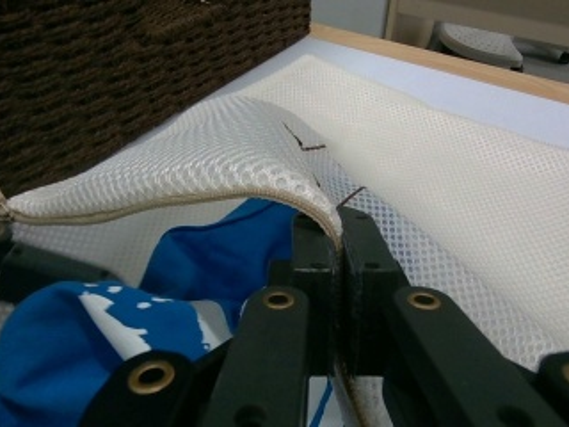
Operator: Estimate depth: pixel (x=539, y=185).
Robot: roughly 10.0 in
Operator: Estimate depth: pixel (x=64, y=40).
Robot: roughly 9.3 in
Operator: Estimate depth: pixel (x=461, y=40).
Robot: roughly 63.3 in
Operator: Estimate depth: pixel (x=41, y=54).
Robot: roughly 9.0 in
